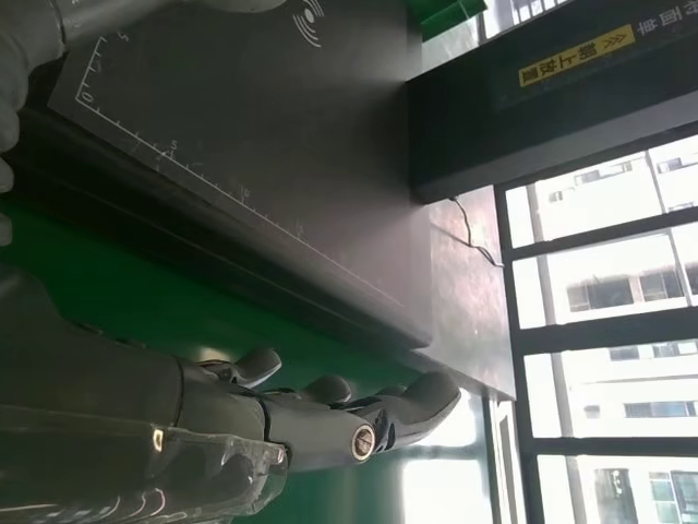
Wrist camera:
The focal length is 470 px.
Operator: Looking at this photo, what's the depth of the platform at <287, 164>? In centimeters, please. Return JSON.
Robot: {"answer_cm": 28.1}
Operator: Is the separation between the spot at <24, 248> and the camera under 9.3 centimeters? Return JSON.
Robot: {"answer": false}
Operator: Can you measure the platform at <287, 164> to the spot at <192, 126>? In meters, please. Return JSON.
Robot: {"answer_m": 0.068}
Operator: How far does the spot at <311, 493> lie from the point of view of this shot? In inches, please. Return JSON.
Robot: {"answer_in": 13.4}
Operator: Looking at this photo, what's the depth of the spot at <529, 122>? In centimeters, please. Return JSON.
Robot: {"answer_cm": 36.6}
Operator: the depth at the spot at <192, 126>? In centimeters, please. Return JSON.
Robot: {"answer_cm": 22.6}
